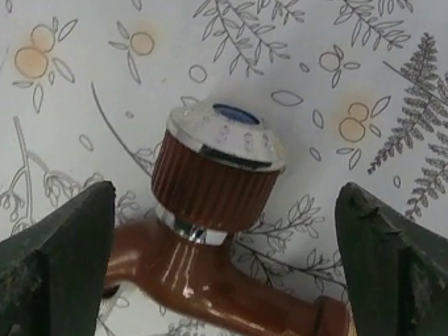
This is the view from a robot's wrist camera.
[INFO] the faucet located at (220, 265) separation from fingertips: 29 millimetres.
